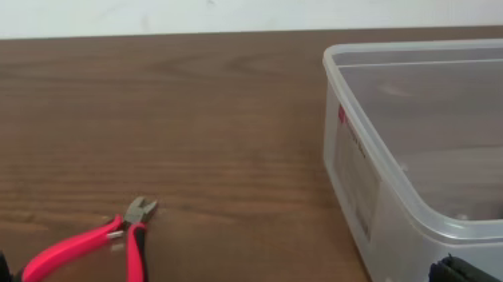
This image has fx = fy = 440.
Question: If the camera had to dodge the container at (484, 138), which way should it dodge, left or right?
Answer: left

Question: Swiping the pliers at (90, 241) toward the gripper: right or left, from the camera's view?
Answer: right

